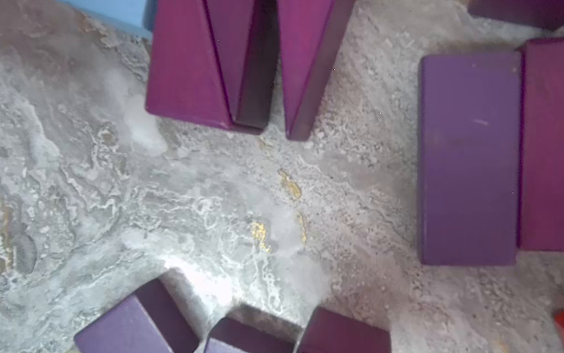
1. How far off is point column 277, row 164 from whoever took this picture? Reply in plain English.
Point column 277, row 164 has a depth from the camera of 139 mm.
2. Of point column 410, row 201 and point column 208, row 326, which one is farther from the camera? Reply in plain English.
Between point column 208, row 326 and point column 410, row 201, the greater distance from the camera belongs to point column 208, row 326.
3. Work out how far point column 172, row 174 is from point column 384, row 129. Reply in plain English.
The real-world distance between point column 172, row 174 and point column 384, row 129 is approximately 79 mm.
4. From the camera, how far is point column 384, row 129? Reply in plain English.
From the lens, point column 384, row 129 is about 129 mm away.
